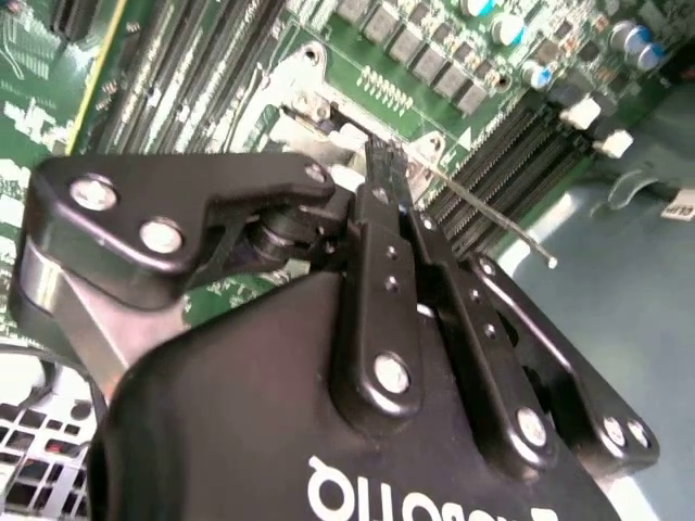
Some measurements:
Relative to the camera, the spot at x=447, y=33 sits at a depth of 14.4 centimeters.
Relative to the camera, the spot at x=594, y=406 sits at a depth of 9.4 centimeters.
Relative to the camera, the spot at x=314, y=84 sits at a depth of 14.8 centimeters.
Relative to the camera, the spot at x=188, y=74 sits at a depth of 14.4 centimeters.
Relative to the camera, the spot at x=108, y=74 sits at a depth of 12.4 centimeters.
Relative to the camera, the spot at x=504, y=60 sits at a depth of 15.1 centimeters.
